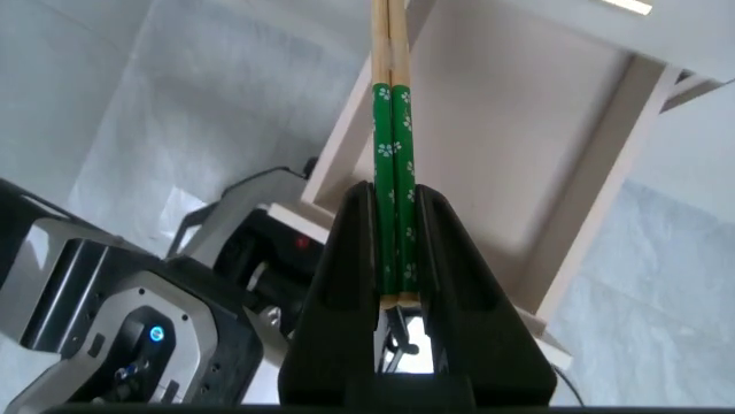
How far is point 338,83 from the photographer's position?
1006 millimetres

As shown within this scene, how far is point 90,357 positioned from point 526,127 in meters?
0.599

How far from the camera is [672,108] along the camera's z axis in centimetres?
48.6

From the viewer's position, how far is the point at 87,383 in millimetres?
285

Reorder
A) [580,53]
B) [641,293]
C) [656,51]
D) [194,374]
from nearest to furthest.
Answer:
[194,374]
[656,51]
[580,53]
[641,293]

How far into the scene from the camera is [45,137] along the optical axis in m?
1.029

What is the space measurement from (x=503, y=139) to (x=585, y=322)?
58.2 cm

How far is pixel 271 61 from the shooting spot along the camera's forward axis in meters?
1.043

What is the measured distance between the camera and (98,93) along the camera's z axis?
3.598 ft

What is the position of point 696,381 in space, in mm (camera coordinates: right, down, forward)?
(758, 402, 854)

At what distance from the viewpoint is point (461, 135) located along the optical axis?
606 mm

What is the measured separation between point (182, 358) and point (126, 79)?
115.0 cm

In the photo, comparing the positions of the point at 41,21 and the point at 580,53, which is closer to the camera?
the point at 580,53

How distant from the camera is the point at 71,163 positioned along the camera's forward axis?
1.135 meters

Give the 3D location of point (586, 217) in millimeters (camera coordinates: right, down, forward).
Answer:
(264, 15, 447)

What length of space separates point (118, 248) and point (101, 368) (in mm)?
92

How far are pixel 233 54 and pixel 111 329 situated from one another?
0.953 meters

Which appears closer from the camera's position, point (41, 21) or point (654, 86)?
point (654, 86)

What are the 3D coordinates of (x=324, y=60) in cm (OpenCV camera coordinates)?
(-11.2, -39.2, 101.4)

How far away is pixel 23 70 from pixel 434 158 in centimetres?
102.1

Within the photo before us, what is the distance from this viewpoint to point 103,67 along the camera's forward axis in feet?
3.517

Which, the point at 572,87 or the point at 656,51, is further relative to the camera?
the point at 572,87

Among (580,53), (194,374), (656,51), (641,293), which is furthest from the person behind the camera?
(641,293)
